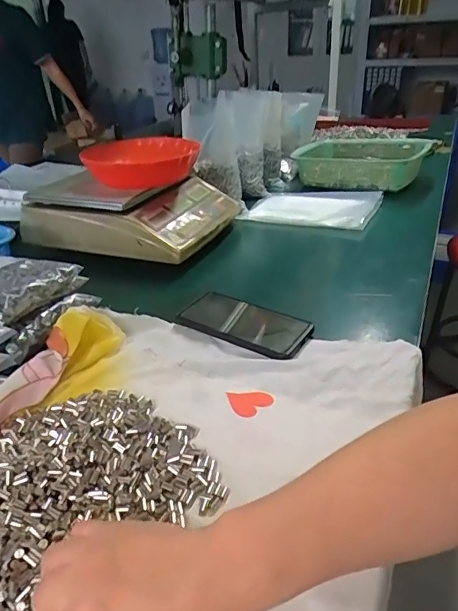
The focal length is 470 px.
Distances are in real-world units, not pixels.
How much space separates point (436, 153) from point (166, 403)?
1.122 metres

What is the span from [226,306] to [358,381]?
0.662ft

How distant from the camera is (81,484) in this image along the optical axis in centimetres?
37.2

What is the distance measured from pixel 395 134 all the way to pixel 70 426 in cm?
140.9

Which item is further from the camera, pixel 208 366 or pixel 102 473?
pixel 208 366

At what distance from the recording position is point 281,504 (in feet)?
0.885

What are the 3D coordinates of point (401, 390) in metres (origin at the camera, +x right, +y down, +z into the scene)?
(0.169, 0.084, 0.465)

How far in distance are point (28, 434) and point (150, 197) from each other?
470 mm

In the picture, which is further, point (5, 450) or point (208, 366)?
point (208, 366)

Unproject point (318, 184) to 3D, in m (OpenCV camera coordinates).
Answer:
(0.211, -0.286, 1.113)

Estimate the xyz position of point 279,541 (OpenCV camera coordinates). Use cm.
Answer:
(2.7, 12.7, 25.4)

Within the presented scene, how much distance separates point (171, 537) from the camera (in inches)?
10.56

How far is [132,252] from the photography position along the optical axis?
2.505 ft

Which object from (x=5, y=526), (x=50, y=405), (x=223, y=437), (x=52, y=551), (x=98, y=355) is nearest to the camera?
(x=52, y=551)

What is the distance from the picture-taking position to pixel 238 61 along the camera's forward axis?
1.724 m

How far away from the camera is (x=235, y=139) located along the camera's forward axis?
1.033m

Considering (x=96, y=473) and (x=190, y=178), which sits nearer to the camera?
(x=96, y=473)

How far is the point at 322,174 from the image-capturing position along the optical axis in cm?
107.0

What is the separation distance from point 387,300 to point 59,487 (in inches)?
19.14

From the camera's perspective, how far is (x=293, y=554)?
25.2 centimetres

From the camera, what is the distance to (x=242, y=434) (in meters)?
0.436

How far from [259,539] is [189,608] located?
48 millimetres

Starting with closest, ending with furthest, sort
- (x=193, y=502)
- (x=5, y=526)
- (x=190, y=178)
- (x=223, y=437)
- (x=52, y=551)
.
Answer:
(x=52, y=551), (x=5, y=526), (x=193, y=502), (x=223, y=437), (x=190, y=178)
